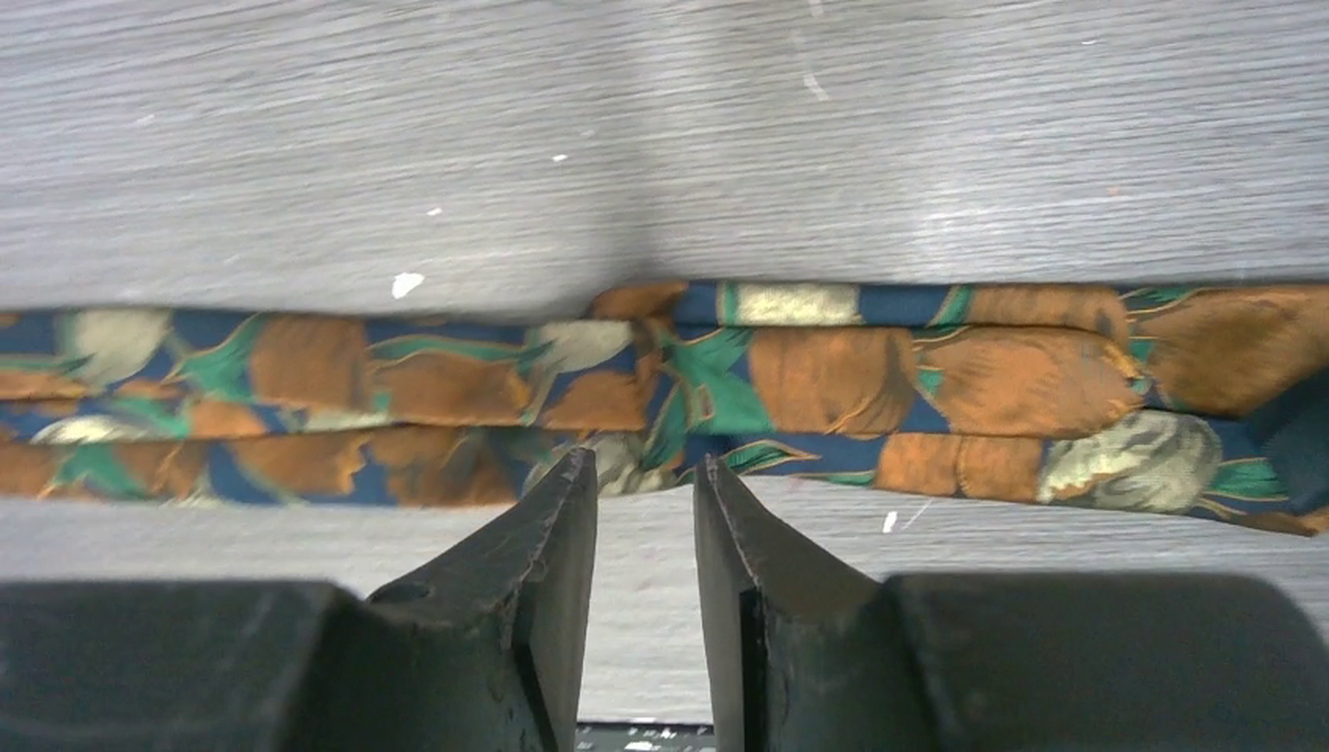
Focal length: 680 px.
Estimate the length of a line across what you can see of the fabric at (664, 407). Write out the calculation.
Physical size ≈ 6.8 cm
Edges: (664, 487), (665, 284)
Apparent size = √((665 − 664)² + (487 − 284)²) = 203 px
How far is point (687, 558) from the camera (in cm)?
25.3
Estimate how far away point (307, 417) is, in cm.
24.2
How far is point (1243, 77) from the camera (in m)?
0.178
